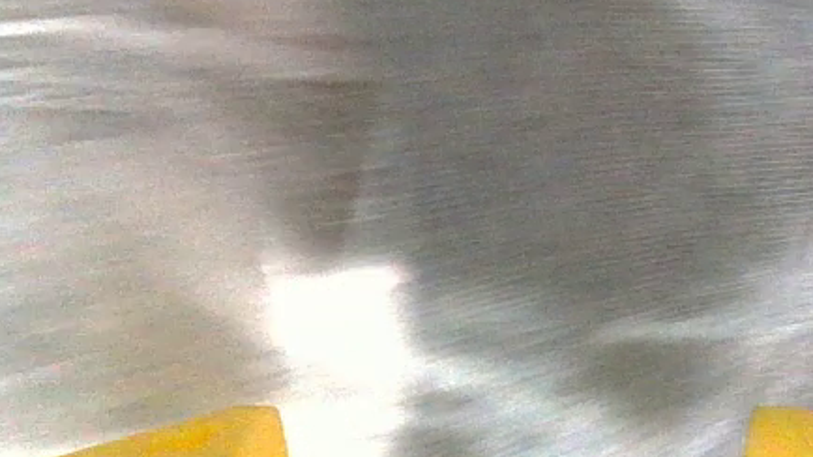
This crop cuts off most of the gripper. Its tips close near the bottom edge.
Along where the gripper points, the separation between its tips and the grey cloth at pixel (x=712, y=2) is 2.4 centimetres.
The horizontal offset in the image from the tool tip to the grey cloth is 2.5 centimetres to the right.
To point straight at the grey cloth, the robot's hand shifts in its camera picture up.
